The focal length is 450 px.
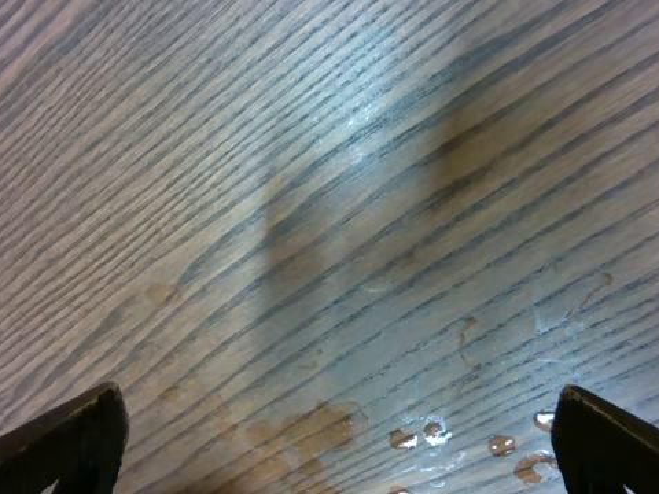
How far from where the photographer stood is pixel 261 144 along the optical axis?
0.495ft

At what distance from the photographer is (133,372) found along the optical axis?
0.618ft

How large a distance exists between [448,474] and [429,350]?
0.054 m

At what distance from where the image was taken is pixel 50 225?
0.176 meters

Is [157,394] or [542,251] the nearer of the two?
[542,251]

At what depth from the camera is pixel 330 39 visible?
137 millimetres

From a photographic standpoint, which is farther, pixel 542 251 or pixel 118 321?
pixel 118 321

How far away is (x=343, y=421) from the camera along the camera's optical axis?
0.575ft

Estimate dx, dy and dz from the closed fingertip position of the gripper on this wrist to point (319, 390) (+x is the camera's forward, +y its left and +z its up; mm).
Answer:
(78, 6, -21)

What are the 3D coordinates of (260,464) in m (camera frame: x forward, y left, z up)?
(0.189, 0.029, -0.092)

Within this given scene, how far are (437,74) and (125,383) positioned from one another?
6.79 inches

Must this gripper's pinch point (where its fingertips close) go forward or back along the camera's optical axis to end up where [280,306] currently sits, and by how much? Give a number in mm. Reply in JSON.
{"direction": "forward", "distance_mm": 71}

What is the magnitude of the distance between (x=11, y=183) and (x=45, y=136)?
26 mm

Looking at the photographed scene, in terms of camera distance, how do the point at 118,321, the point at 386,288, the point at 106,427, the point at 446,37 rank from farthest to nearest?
the point at 118,321, the point at 386,288, the point at 446,37, the point at 106,427

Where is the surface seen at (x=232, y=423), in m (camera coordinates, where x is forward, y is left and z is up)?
(0.186, 0.040, -0.073)

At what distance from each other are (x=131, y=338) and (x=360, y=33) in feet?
0.477

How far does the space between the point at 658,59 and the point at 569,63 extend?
2.4 centimetres

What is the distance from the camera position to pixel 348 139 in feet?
0.475

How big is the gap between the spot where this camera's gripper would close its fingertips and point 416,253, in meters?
0.070

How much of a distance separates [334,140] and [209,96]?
0.147ft

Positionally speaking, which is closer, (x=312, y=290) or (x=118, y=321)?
(x=312, y=290)

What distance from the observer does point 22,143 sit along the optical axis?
168mm

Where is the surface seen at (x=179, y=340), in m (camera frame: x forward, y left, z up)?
(0.179, 0.060, -0.038)

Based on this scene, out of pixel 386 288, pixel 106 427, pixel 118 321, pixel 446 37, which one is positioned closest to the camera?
pixel 106 427

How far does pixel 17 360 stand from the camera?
0.199 metres

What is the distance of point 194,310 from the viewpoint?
6.86 inches

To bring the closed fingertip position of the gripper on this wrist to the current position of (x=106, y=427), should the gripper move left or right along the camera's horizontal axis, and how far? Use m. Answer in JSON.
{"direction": "left", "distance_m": 0.046}
